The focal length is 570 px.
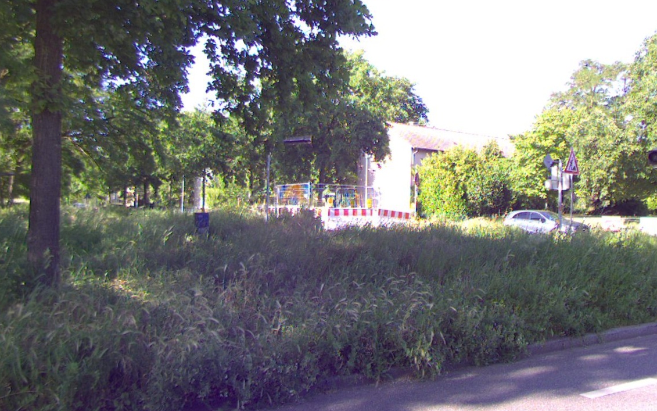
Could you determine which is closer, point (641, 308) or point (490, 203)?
point (641, 308)

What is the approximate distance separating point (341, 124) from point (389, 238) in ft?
78.0

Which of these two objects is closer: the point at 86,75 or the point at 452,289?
the point at 452,289

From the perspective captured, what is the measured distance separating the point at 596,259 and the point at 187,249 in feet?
19.6

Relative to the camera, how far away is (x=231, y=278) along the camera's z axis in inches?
245

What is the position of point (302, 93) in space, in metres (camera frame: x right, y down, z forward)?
(-0.33, -1.42, 7.55)

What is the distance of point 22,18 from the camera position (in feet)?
16.6

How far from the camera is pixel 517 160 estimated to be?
42157 millimetres

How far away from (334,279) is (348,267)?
350 mm

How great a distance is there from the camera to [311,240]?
9.72 m

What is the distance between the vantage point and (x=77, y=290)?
20.5 feet

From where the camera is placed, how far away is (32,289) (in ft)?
17.8

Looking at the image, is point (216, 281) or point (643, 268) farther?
point (643, 268)

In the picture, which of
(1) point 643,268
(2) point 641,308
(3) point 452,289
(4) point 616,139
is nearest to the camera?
(3) point 452,289

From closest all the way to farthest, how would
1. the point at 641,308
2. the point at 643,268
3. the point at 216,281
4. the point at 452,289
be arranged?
the point at 452,289 → the point at 216,281 → the point at 641,308 → the point at 643,268

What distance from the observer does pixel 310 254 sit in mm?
8504

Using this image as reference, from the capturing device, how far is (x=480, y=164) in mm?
50102

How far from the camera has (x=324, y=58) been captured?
626 centimetres

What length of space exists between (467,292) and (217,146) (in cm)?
3429

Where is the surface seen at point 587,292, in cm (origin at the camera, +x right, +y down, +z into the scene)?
(337, 108, 735)

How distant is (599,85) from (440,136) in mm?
16735

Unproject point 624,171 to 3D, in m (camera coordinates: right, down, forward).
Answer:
(16.72, -1.86, 31.76)

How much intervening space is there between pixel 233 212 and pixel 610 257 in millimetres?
11023
